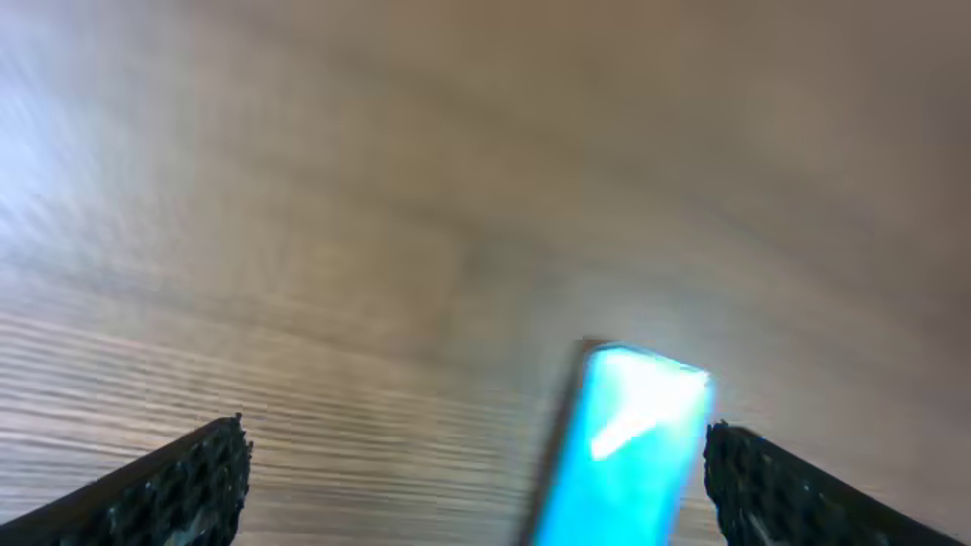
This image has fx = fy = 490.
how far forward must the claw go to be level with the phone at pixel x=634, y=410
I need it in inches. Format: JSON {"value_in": 3.7}
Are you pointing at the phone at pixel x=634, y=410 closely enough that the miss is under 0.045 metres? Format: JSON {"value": false}
